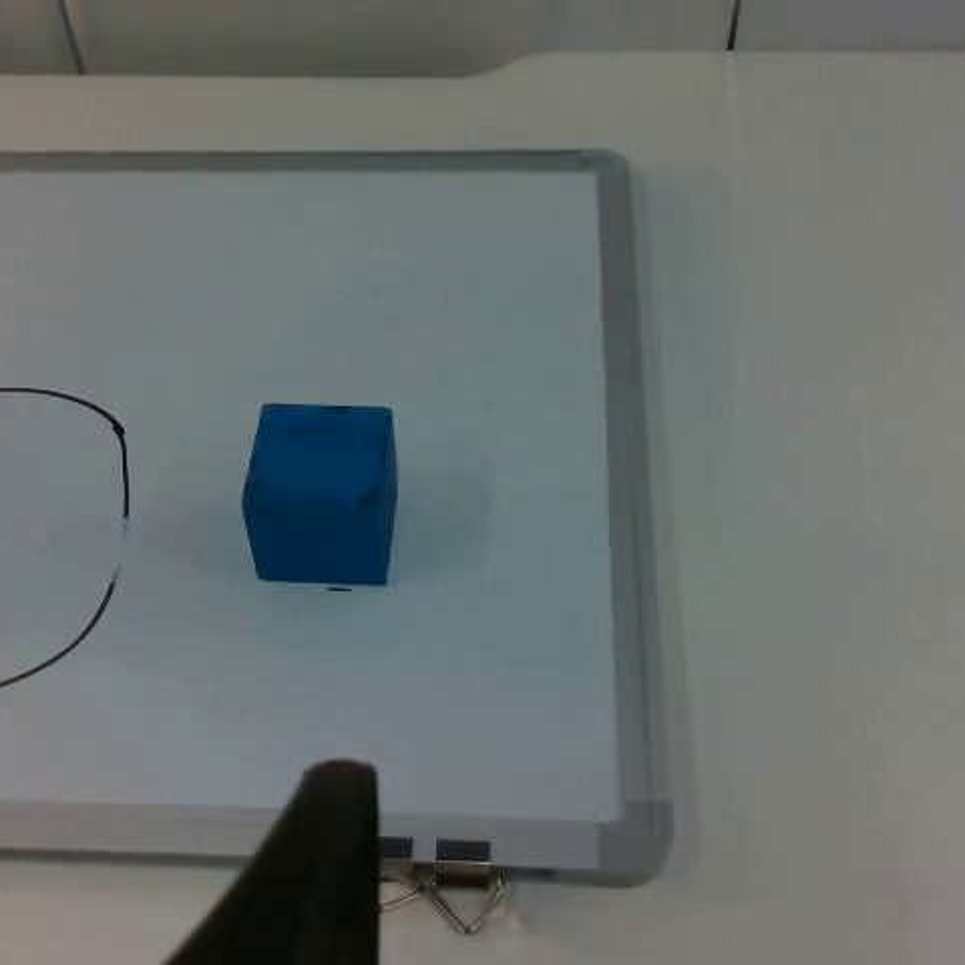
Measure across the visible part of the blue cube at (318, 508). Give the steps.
Real size ≈ 6.8 cm
Endpoints: (316, 581), (322, 406)
Apparent size = sqrt((322 - 316)^2 + (581 - 406)^2) = 175 px
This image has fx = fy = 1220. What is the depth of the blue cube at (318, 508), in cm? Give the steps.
Depth = focal length * real size / apparent size = 1220 * 6.8 / 175 = 47.4 cm
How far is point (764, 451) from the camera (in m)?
0.520
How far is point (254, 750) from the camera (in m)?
0.434
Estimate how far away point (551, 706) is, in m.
0.439
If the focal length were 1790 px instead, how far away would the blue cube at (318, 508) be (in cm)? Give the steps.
Depth = focal length * real size / apparent size = 1790 * 6.8 / 175 = 69.6 cm
